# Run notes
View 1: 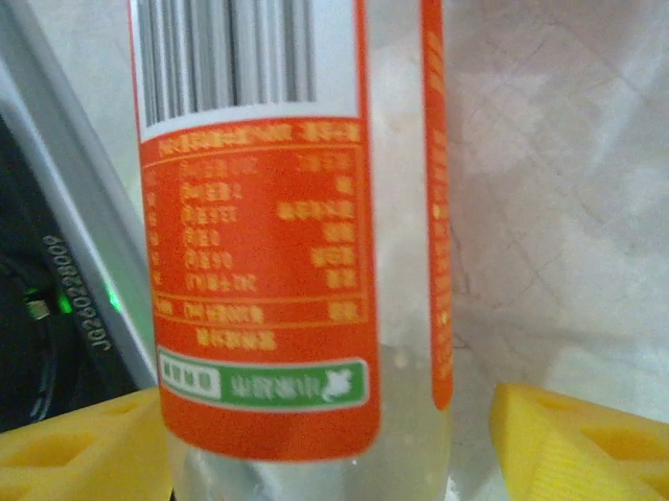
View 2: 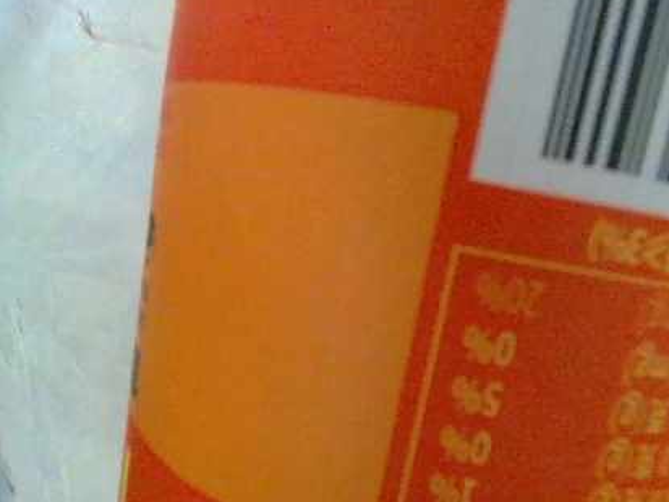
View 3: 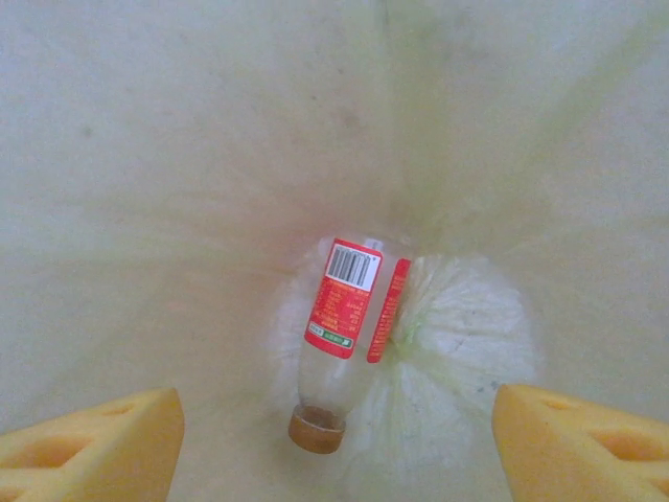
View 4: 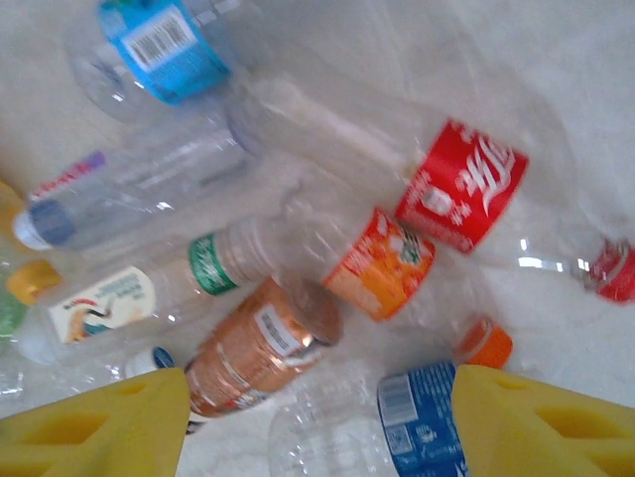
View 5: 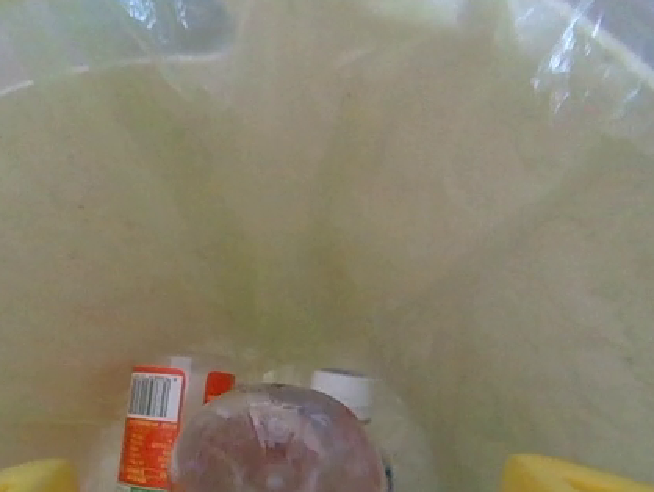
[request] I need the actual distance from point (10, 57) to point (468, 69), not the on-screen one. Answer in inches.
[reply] 4.8 in
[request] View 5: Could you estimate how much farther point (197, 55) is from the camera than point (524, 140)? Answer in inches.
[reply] 1.3 in
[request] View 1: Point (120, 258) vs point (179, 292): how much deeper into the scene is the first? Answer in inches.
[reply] 3.2 in
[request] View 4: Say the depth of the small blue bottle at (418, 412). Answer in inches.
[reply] 8.0 in
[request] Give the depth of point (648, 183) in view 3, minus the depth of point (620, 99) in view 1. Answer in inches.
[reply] 2.1 in
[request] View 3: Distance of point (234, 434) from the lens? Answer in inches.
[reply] 9.6 in
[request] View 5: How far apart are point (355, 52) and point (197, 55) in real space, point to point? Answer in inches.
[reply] 1.8 in
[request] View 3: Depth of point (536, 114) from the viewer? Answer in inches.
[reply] 6.3 in
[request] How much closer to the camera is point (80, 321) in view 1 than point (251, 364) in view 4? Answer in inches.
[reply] 3.0 in
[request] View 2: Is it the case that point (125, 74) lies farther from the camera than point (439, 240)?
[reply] yes
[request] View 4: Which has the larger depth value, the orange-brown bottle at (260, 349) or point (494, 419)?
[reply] the orange-brown bottle at (260, 349)
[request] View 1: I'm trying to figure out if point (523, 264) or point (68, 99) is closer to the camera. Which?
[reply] point (523, 264)
